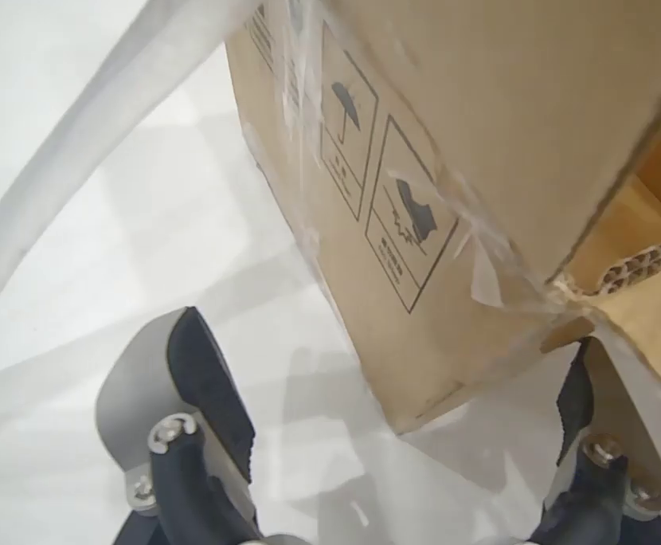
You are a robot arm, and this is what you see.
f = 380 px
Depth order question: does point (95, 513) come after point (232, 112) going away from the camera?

No.

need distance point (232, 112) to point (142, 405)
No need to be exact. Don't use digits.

Twenty-eight centimetres.

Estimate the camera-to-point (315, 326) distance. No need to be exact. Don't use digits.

Twenty-three centimetres.

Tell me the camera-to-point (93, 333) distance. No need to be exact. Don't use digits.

Twenty-three centimetres.

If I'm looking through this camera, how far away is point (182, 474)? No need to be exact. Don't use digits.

Seven centimetres.

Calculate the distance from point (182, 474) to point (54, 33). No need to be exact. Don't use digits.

Forty-one centimetres.

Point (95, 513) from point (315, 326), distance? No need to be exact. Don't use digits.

Fourteen centimetres.

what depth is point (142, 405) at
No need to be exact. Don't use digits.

Nine centimetres.

